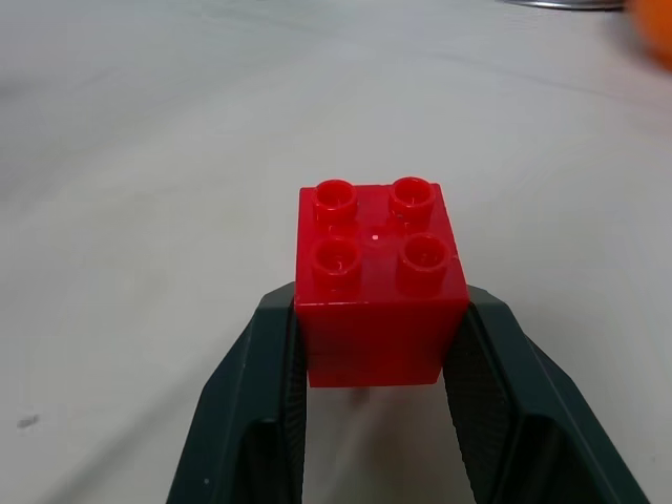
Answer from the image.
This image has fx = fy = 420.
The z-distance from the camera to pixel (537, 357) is 6 cm.
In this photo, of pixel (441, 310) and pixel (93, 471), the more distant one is pixel (93, 471).
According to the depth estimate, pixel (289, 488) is 6 cm from the camera.
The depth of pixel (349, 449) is 9 cm.
